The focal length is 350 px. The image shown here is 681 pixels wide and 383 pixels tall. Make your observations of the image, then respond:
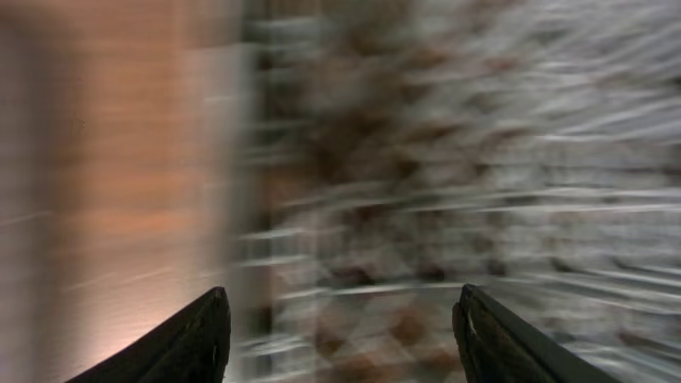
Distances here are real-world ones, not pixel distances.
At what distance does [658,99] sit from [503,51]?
0.14 meters

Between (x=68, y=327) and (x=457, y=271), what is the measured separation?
0.789 feet

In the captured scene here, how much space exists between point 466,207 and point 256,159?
0.490ft

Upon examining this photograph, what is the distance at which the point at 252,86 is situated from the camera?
0.23 m

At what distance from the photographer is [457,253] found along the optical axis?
0.795 feet

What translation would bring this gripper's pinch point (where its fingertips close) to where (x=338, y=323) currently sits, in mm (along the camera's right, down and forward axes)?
(1, 50, 124)

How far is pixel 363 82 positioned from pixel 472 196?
0.368ft

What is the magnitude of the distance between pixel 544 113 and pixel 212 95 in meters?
0.24

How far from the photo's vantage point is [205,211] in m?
0.22

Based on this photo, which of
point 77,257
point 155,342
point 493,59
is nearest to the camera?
point 155,342

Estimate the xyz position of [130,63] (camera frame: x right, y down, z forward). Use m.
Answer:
(-0.129, -0.079, 0.213)

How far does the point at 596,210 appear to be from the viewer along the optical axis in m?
0.27

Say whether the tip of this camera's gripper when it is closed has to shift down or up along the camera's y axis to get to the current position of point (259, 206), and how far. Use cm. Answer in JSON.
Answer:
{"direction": "up", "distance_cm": 2.4}

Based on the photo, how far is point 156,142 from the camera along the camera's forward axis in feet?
0.70

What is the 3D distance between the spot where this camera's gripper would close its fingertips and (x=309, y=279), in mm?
125

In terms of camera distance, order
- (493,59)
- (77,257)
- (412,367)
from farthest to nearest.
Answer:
(493,59), (412,367), (77,257)

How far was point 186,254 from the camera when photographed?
0.21 m

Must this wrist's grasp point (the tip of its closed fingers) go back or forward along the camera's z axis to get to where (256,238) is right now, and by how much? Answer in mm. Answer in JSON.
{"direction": "forward", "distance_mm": 120}

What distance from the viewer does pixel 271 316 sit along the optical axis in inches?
8.28

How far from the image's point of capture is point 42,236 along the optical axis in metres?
0.19

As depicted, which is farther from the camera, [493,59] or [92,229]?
[493,59]

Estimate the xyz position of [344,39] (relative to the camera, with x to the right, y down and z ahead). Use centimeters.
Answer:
(0.5, -10.2, 23.4)

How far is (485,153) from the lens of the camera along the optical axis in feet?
0.83

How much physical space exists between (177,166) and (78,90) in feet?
0.24

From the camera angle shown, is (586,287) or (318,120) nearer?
(318,120)

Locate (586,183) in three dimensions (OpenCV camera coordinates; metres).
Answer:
(0.196, -0.005, 0.269)
